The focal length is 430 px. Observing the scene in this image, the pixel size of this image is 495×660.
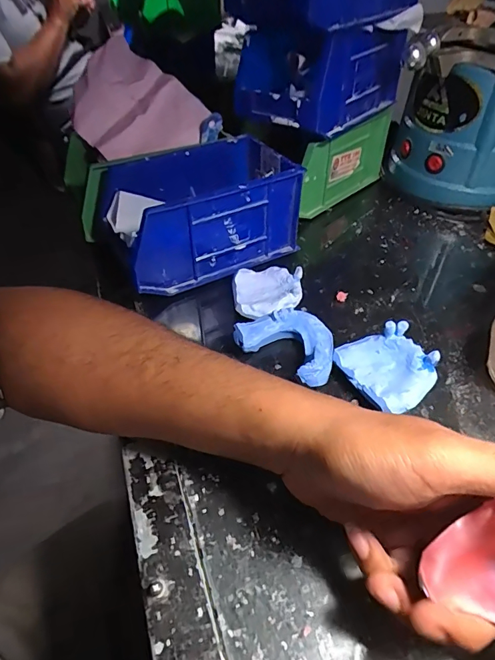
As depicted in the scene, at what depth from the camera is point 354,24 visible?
369 millimetres

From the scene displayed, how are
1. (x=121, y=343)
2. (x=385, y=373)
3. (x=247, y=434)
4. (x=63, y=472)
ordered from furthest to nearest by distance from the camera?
(x=63, y=472)
(x=385, y=373)
(x=121, y=343)
(x=247, y=434)

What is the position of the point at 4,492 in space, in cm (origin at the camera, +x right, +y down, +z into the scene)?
(-61.7, 41.1, 109.1)

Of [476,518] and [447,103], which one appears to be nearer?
[476,518]

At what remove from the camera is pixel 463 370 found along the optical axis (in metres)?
0.329

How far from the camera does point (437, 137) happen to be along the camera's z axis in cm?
45.2

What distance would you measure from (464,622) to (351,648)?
0.205 feet

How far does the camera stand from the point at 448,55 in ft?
1.306

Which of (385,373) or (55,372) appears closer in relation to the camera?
(55,372)

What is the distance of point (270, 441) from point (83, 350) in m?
0.125

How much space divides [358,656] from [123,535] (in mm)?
371

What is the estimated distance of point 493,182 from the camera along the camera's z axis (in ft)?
1.497

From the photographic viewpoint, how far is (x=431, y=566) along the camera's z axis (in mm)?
176

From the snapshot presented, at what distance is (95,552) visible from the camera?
495 millimetres

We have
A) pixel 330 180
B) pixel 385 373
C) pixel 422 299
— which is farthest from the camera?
pixel 330 180

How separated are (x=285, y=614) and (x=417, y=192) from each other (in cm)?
44.6

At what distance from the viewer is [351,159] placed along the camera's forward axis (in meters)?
0.487

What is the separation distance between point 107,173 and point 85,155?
0.087 meters

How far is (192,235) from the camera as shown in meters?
0.367

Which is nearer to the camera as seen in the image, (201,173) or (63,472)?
(201,173)

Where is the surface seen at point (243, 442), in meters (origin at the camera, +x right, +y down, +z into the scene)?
(-0.002, 0.059, 0.226)

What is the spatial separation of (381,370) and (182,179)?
0.259 meters

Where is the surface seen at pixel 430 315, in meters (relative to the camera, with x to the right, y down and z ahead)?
(0.158, -0.013, 0.370)
